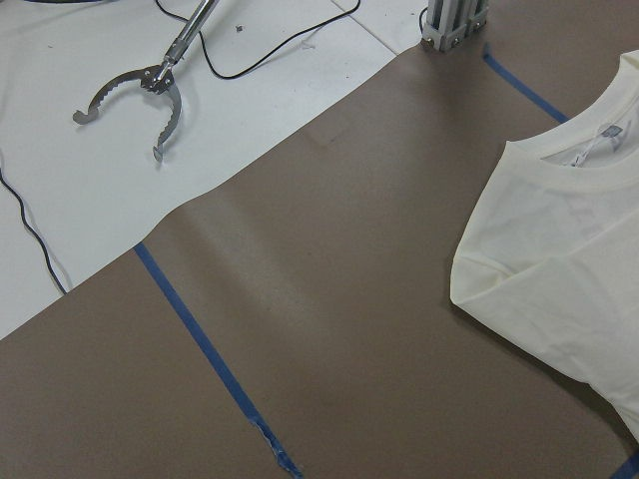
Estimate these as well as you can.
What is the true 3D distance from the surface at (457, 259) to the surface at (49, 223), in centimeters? 49.9
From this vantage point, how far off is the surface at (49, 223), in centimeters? 58.7
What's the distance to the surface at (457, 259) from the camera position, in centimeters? 40.4
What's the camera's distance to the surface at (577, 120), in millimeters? 450
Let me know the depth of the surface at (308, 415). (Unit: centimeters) 37.2
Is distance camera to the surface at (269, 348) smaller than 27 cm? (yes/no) no
